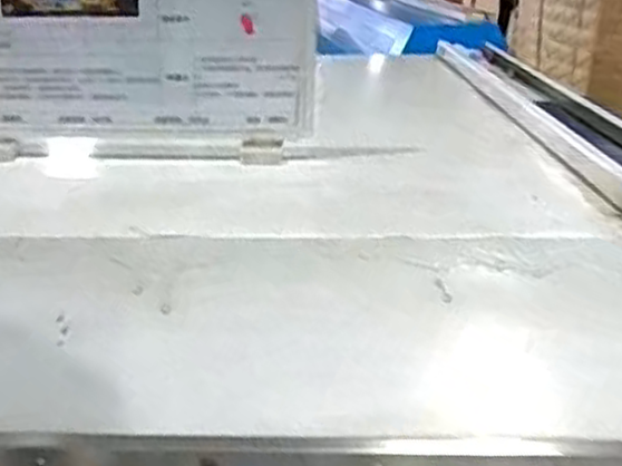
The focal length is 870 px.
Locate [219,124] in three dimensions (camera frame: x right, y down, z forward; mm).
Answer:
(-73, -85, 682)

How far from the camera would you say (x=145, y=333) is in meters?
0.521

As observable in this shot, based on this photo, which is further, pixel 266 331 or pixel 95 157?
pixel 95 157

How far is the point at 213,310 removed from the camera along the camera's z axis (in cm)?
52.7

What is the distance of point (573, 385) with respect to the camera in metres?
0.527

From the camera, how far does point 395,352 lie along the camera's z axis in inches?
20.76

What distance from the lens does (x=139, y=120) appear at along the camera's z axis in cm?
68.1

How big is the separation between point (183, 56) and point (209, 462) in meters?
0.309

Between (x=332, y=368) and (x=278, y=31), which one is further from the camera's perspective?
(x=278, y=31)

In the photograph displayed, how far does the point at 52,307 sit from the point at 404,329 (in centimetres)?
21.2

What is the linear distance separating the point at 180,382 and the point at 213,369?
0.022 meters

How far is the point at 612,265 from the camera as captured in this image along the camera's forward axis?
53.0 centimetres

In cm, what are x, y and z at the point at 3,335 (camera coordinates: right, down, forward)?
(-18.6, 6.2, 51.6)

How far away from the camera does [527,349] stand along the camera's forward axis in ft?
1.738

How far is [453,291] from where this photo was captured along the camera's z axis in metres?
0.531

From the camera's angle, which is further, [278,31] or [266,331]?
[278,31]

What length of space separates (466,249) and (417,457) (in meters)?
0.126

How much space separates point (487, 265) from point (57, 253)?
0.852ft

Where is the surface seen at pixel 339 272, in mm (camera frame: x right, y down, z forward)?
(17, 24, 531)

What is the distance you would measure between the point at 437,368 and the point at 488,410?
0.039 metres

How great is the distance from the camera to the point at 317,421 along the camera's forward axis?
0.523 meters
